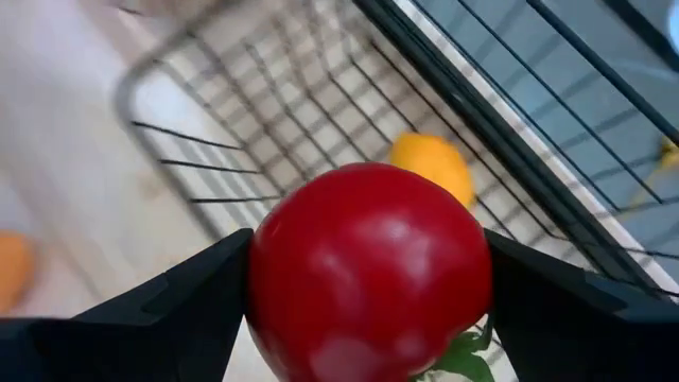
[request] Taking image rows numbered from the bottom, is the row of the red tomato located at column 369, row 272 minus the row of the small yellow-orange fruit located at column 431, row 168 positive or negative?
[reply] Negative.
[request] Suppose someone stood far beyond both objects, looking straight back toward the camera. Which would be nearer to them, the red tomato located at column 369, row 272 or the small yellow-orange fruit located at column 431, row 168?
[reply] The small yellow-orange fruit.
